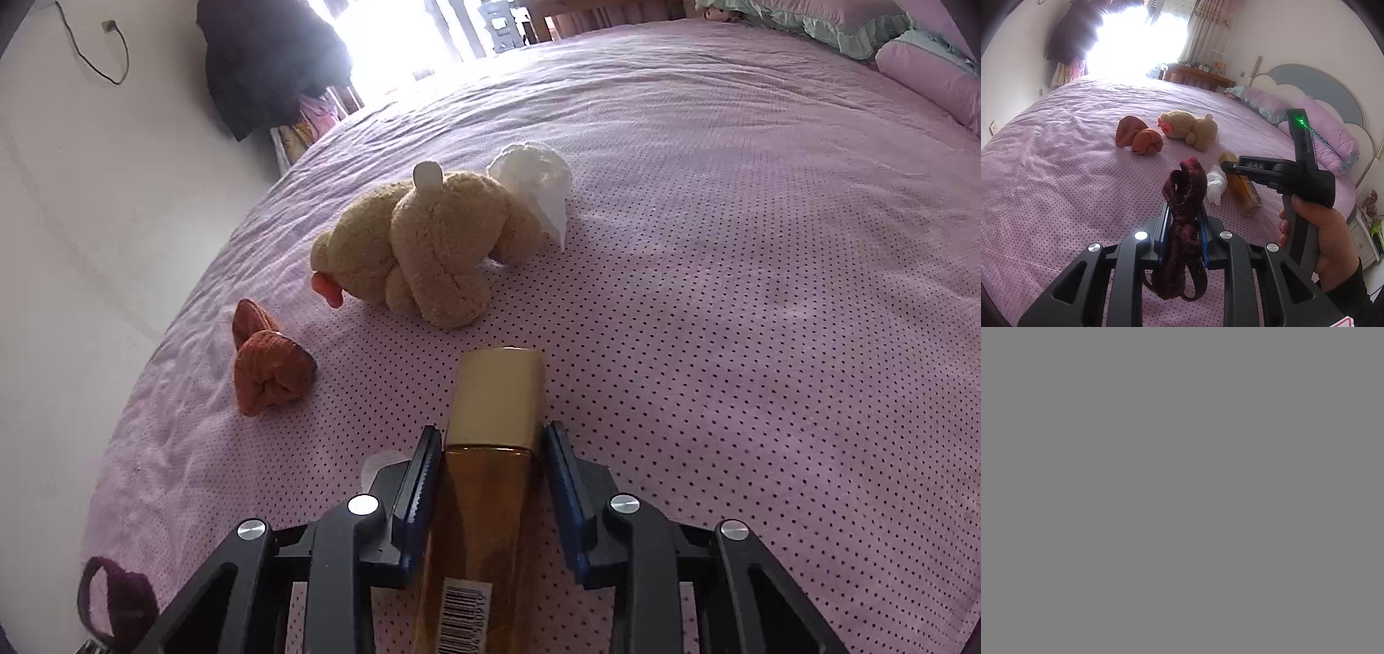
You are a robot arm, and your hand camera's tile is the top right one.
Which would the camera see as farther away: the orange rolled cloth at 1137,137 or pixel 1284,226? The orange rolled cloth at 1137,137 is the farther one.
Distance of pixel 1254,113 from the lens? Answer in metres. About 1.215 metres from the camera.
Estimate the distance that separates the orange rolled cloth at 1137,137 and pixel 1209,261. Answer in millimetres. Best guess: 215 millimetres.
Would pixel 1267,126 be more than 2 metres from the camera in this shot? Nope.
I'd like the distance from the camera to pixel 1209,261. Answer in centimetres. 6.5 centimetres from the camera.
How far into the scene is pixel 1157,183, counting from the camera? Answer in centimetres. 21.2 centimetres from the camera.
